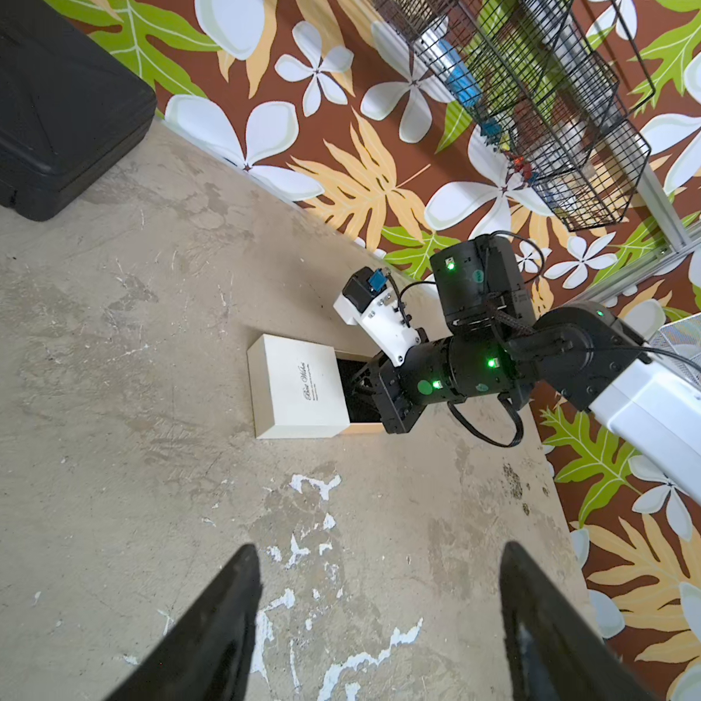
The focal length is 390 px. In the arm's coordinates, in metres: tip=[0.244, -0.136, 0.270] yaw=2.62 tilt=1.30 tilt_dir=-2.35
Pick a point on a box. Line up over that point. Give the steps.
Box: at (298, 398)
Spot straight below the gripper: (98, 658)
Offset right in the image ≈ 0.084 m
Offset up in the image ≈ 0.196 m
Image right, in the arm's axes = (cos(yaw), sin(yaw)) = (cos(2.62), sin(2.62)) = (-0.867, 0.498)
Image up, in the arm's axes = (-sin(yaw), cos(yaw)) = (-0.498, -0.867)
Move = offset right · image right + offset up · image up = 0.084 · (-0.867, 0.498) + 0.196 · (-0.498, -0.867) = (-0.170, -0.128) m
Goal = tip + move = (0.244, -0.136) + (-0.170, -0.128) = (0.074, -0.264) m
Distance to move = √((-0.170)² + (-0.128)²) = 0.213 m
Lined up before moving (within 0.02 m)? 0.213 ≥ 0.02, so no
